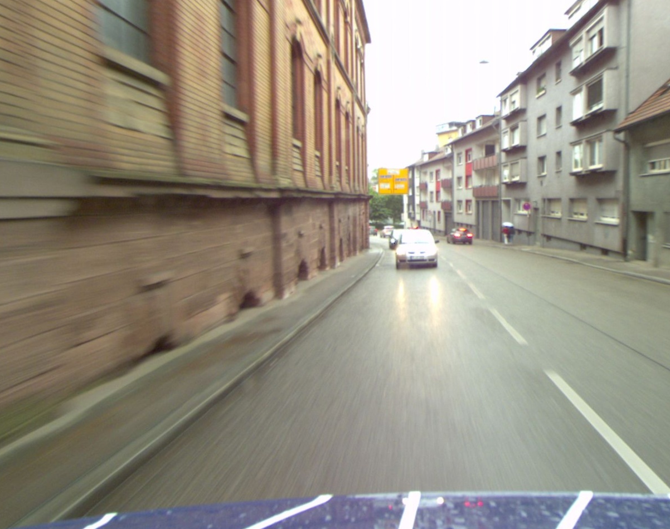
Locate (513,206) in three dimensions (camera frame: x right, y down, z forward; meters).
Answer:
(14.86, -4.77, 39.56)

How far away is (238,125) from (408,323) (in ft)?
15.5

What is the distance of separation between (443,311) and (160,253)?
599cm

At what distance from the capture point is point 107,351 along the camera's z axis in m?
5.55

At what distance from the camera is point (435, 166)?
69.0m

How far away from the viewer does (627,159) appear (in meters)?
19.3

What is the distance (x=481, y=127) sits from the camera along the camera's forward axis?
48863 mm

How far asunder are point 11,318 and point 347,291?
10.1 m

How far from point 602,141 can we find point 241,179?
18241 millimetres

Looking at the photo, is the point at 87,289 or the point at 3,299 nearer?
the point at 3,299

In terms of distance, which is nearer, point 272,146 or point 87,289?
point 87,289

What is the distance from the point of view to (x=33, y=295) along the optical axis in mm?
4256

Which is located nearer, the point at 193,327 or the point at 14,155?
the point at 14,155

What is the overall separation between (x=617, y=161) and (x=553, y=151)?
9.88 metres

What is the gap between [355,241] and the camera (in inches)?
1071

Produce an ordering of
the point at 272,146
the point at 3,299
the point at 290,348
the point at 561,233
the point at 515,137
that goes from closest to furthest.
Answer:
the point at 3,299 → the point at 290,348 → the point at 272,146 → the point at 561,233 → the point at 515,137

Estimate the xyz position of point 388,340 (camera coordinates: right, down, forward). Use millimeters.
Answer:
(905, 1166, 7854)

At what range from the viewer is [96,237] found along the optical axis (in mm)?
5306

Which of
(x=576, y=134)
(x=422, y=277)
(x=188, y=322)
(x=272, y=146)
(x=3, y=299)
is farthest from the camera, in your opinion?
(x=576, y=134)

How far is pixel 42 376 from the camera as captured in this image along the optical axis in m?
4.37

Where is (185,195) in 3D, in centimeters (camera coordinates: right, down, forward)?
(-170, -85, 640)

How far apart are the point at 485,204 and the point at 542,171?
15.8 m

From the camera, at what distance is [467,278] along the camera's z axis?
15.9 m
